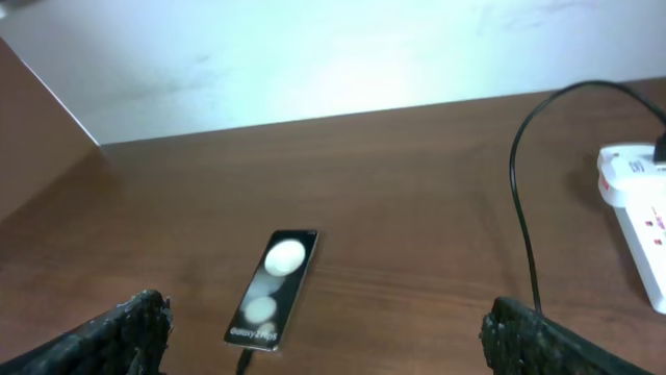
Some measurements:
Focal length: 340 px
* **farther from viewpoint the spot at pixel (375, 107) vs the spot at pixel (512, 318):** spot at pixel (375, 107)
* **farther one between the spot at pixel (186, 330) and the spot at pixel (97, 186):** spot at pixel (97, 186)
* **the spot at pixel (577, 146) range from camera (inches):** 17.9
